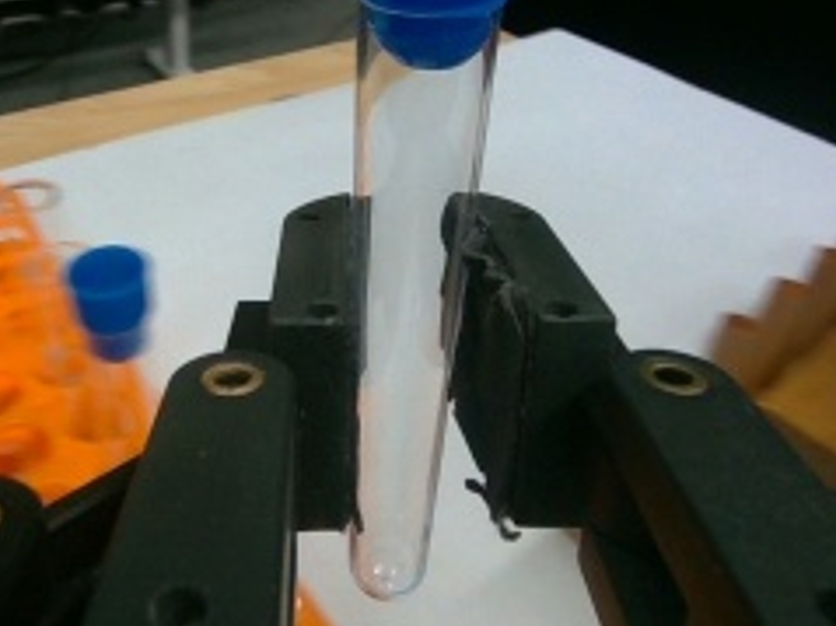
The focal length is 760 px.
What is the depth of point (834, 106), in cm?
92.8
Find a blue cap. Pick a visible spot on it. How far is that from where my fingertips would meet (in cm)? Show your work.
Where the fingertips would meet: at (405, 279), depth ≈ 11.2 cm
Blue cap: at (106, 271), depth ≈ 14.6 cm
Ahead = object depth - fingertip depth = 14.6 - 11.2 = 3.4 cm
Right of the fingertips ≈ -5.4 cm
Down from the fingertips ≈ 0.0 cm
Straight-line distance = sqrt(ahead^2 + right^2 + down^2) = sqrt(3.4^2 + (-5.4)^2 + 0.0^2) = 6.4 cm
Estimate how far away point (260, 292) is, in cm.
32.1
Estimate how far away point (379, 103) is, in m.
0.067
